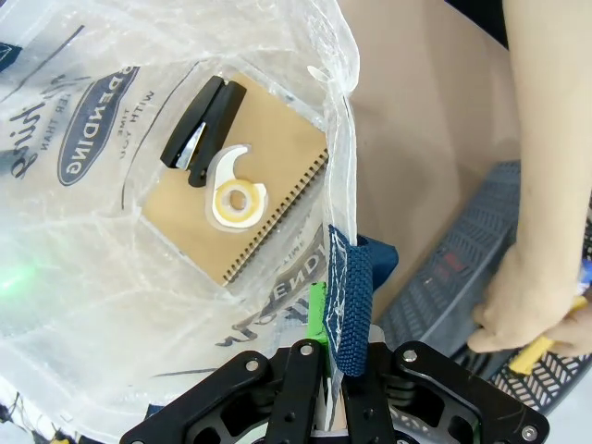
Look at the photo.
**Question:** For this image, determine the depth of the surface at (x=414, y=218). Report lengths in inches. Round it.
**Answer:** roughly 15 in

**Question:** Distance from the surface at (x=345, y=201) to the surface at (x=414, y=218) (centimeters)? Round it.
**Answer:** roughly 29 cm

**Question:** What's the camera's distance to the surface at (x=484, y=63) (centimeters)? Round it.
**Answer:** roughly 33 cm

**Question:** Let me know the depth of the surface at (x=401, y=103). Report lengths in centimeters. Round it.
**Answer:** roughly 35 cm

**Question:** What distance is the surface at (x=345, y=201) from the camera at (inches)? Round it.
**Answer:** roughly 4 in

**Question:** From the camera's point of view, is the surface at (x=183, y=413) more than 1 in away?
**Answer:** yep

